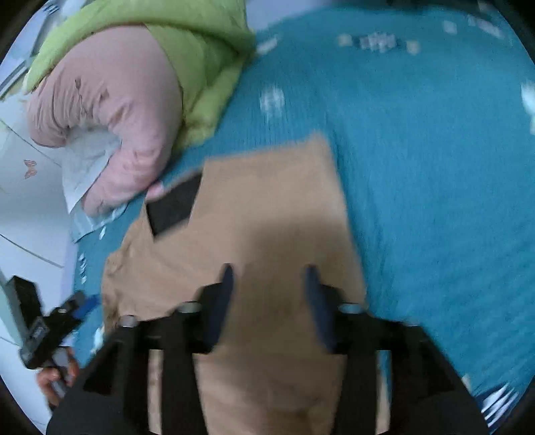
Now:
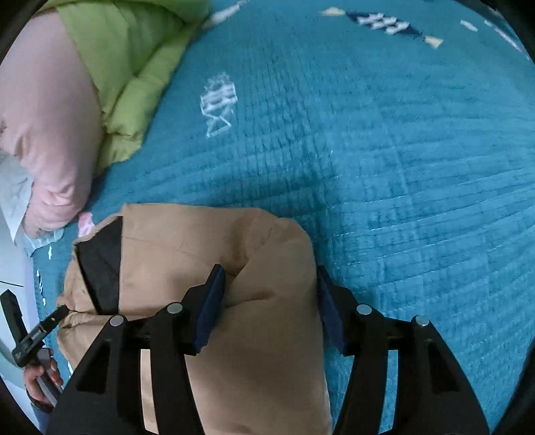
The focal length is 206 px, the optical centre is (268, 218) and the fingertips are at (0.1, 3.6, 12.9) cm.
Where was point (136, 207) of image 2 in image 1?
[217, 163]
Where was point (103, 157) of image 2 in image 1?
[180, 142]
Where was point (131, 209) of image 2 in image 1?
[209, 165]
